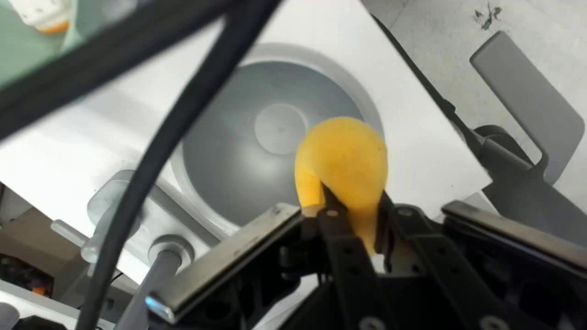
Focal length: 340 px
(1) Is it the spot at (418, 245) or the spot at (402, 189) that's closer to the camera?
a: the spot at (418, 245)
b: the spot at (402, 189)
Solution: a
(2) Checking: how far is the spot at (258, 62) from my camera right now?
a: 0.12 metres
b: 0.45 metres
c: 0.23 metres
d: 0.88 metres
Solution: c
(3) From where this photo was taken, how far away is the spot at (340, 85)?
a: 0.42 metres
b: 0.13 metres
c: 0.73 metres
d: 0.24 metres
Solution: d
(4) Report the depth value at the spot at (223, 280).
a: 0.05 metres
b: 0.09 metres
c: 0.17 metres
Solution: b
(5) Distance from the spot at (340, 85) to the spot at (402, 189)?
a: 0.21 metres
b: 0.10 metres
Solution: b
